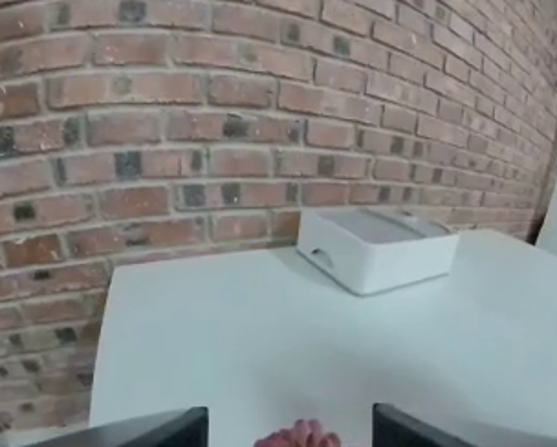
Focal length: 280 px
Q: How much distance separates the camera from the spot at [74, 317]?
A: I'd say 43.3 cm.
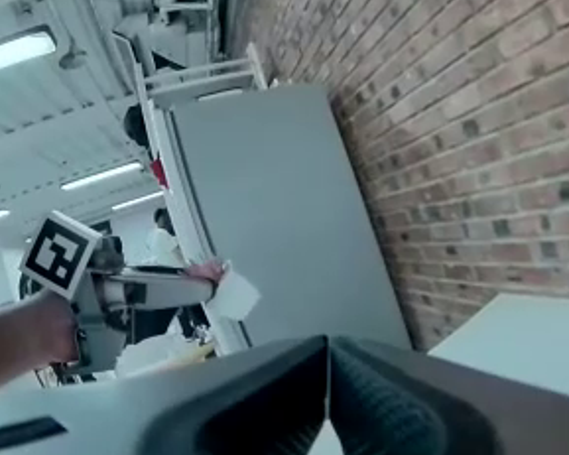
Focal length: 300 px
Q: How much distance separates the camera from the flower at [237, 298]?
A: I'd say 32.7 cm.
